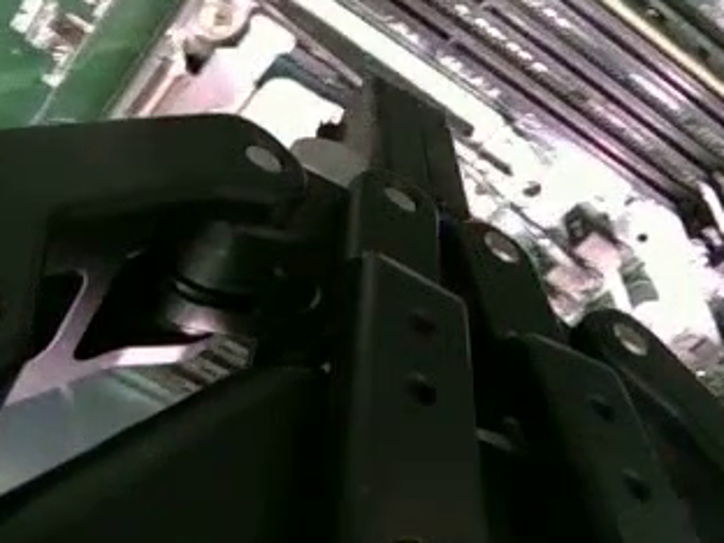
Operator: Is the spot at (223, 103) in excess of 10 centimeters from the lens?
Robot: Yes.
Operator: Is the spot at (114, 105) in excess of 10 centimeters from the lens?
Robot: Yes.
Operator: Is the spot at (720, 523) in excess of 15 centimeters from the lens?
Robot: No.
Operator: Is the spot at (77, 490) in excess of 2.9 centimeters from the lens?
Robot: Yes.
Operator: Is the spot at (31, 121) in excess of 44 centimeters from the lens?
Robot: No.
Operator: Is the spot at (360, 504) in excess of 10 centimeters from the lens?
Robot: No.
